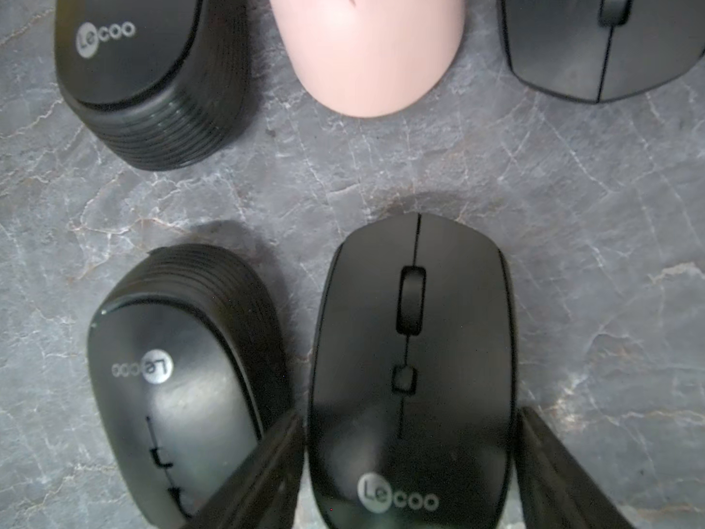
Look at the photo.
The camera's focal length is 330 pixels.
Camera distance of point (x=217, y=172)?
0.128 m.

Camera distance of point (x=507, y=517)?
0.100 m.

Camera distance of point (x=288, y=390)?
0.120 m.

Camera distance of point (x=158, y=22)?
0.097 m.

